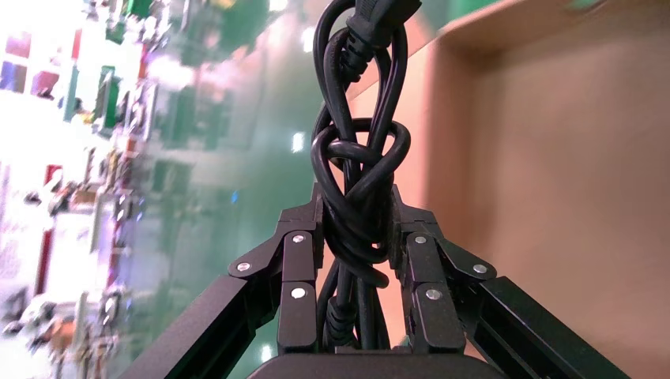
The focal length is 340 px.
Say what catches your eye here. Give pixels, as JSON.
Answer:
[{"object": "cord", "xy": [356, 150]}]

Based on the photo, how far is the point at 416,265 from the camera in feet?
0.338

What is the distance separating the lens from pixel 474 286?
10.3 cm

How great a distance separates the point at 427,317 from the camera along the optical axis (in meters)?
0.085

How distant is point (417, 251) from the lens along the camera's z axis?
110 mm

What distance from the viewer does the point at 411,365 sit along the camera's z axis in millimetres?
70
